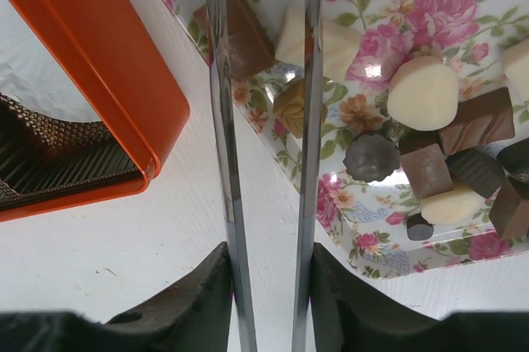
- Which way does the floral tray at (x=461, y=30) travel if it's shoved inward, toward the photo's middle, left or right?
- left
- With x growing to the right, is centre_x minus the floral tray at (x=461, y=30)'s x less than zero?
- yes
